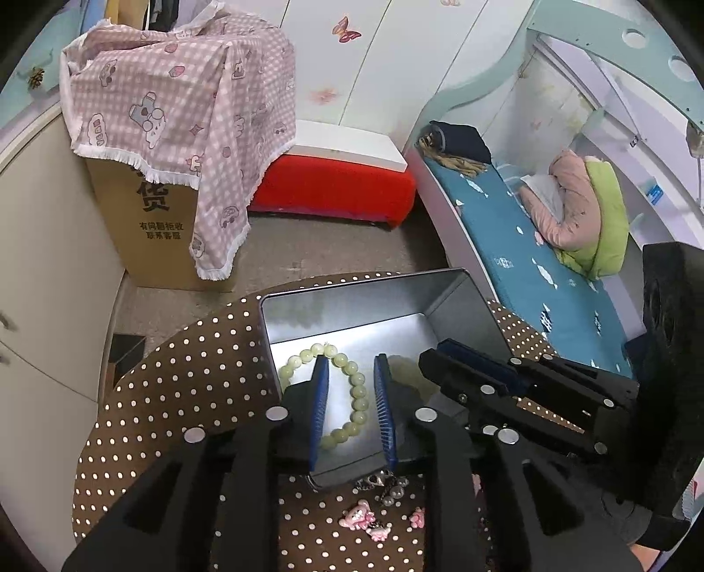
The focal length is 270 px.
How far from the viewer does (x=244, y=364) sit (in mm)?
169

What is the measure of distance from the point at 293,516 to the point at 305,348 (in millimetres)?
117

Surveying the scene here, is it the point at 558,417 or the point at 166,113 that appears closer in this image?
the point at 558,417

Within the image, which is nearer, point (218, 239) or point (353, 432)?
point (353, 432)

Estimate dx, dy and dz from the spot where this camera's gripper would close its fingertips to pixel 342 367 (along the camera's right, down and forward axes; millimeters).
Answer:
(-8, 15, 55)

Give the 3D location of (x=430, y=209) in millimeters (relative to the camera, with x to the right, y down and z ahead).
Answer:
(340, -379, 1130)

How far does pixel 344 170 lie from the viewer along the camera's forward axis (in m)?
1.026

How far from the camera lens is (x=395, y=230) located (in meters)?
1.418

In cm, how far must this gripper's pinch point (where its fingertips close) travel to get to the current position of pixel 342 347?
6.7

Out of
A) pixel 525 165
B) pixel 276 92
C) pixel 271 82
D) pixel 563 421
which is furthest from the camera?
pixel 525 165

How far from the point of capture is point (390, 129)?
122.0 centimetres

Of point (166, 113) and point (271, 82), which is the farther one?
point (271, 82)

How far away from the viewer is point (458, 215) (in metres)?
0.959

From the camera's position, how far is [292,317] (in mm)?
153

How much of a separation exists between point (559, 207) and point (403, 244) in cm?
87.9

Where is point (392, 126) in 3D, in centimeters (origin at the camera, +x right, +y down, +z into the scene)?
(20.0, -87.4, 120.6)

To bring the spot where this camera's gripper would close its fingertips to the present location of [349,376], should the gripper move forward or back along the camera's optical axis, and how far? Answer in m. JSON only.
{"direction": "forward", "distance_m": 0.054}

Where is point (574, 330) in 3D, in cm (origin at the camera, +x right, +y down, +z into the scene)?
(87.0, 13.7, 80.2)

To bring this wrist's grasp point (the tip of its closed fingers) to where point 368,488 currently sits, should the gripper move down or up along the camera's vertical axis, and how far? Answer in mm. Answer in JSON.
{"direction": "down", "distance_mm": 92}

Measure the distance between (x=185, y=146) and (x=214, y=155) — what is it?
8.1cm

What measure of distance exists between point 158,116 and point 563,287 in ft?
4.868

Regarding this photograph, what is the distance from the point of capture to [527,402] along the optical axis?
0.217m

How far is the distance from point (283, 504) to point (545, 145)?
207.3 cm

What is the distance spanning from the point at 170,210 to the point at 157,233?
0.379 ft

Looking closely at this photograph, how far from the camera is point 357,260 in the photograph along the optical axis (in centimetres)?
122.2

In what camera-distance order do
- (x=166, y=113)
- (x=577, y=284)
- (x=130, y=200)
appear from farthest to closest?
(x=577, y=284) → (x=130, y=200) → (x=166, y=113)

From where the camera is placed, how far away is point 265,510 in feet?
0.140
